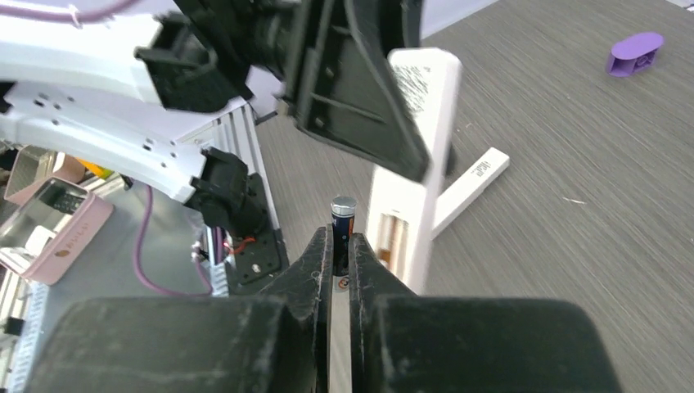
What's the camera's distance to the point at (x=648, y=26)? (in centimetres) 54.1 cm
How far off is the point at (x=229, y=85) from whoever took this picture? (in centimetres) 28.7 cm
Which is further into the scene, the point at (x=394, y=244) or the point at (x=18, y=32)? the point at (x=18, y=32)
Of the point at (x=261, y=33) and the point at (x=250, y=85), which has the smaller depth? the point at (x=261, y=33)
